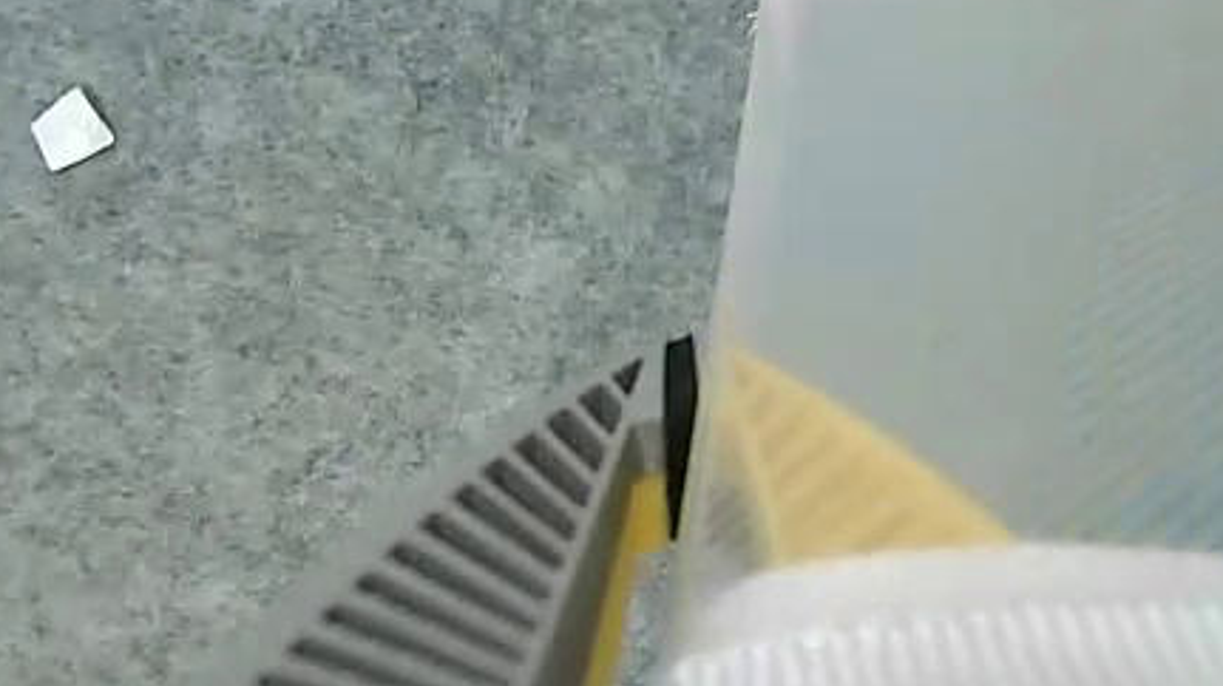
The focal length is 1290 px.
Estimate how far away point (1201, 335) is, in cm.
19.0
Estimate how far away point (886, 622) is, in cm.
7.1
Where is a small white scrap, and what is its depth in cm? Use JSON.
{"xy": [72, 131], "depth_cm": 25.5}
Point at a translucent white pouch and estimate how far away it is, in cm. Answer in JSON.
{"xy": [1150, 222], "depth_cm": 19.4}
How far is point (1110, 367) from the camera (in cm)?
19.1
